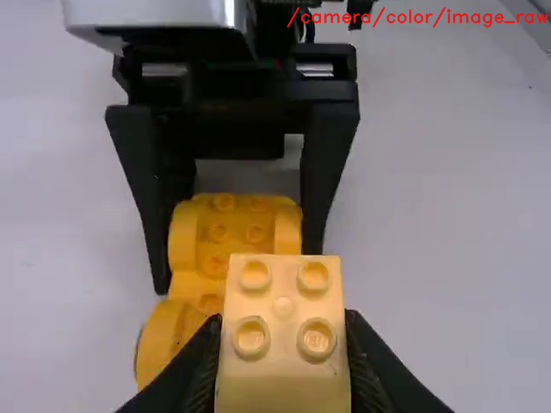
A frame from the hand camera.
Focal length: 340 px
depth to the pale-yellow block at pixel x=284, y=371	8 centimeters
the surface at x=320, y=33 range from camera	29 centimeters
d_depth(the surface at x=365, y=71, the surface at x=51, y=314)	11 centimeters
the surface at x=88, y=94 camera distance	24 centimeters
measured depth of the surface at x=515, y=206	19 centimeters
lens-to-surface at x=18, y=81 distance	25 centimeters
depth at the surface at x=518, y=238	18 centimeters
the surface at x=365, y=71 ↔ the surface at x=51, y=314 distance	25 centimeters
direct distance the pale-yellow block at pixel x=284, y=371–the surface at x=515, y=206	18 centimeters
